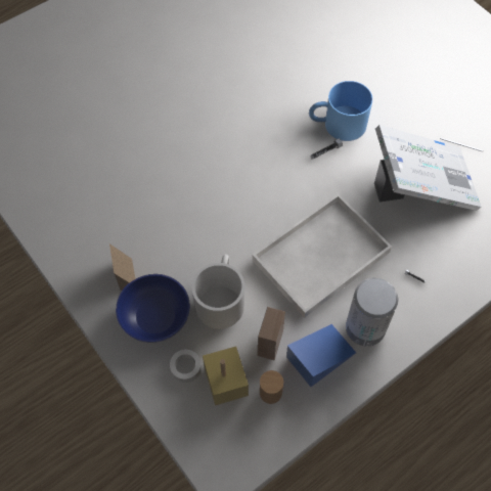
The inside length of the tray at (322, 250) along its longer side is 7 inches.
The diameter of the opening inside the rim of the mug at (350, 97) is 3 inches.
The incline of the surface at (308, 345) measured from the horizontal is 29 degrees.
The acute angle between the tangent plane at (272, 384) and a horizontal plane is 0 degrees.
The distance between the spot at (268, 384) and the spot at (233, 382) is 2 inches.
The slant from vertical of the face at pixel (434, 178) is 59 degrees.
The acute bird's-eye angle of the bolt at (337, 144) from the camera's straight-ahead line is 60 degrees.
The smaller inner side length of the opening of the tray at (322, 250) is 5 inches.
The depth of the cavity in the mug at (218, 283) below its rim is 3 inches.
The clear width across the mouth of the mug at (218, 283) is 3 inches.
